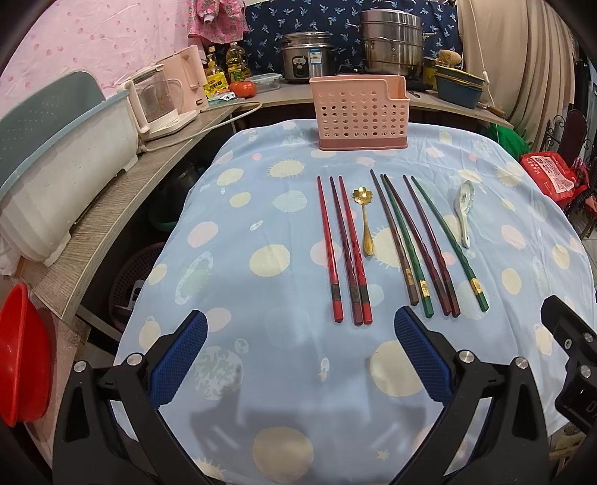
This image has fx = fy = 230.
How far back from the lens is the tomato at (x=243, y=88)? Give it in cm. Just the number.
74.4
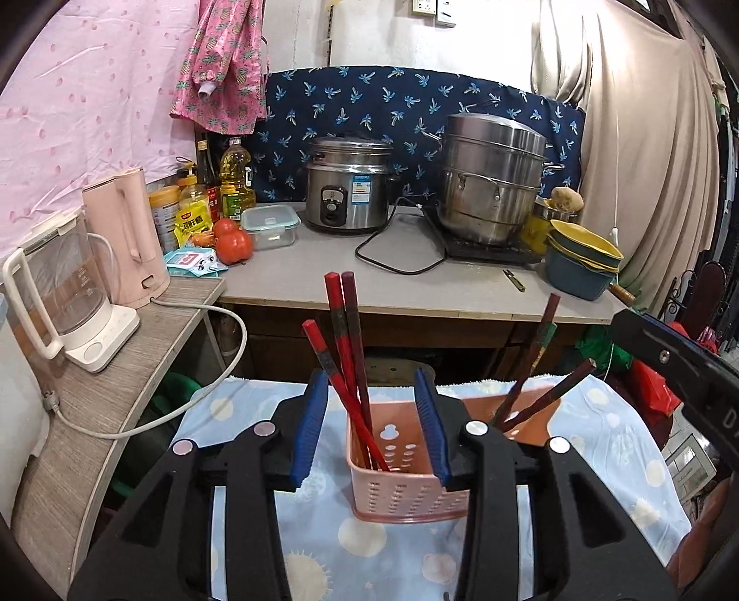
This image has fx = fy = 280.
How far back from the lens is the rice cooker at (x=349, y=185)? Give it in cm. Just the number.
68.0
